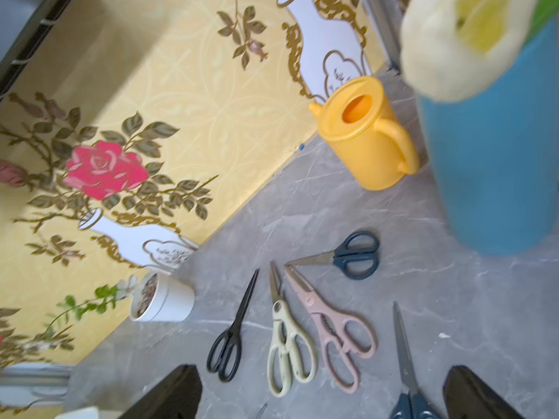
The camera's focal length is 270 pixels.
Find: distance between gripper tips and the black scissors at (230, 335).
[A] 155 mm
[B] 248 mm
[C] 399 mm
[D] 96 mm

[C]

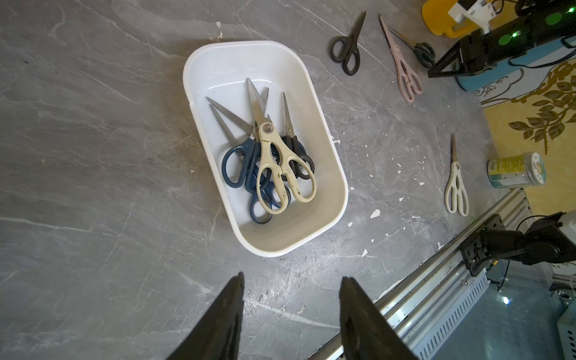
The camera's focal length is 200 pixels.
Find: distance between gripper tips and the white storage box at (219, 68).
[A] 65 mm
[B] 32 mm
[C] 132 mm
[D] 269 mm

[D]

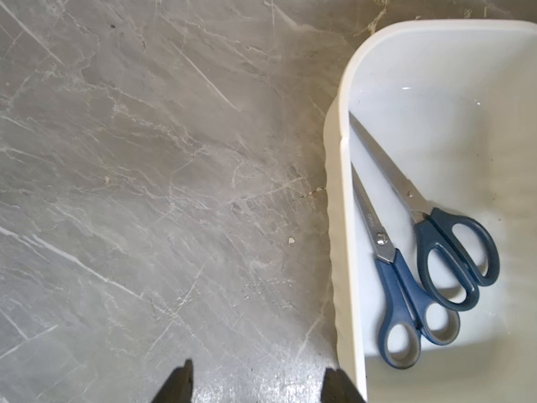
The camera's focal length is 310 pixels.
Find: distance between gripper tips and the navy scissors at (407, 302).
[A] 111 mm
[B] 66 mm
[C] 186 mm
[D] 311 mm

[C]

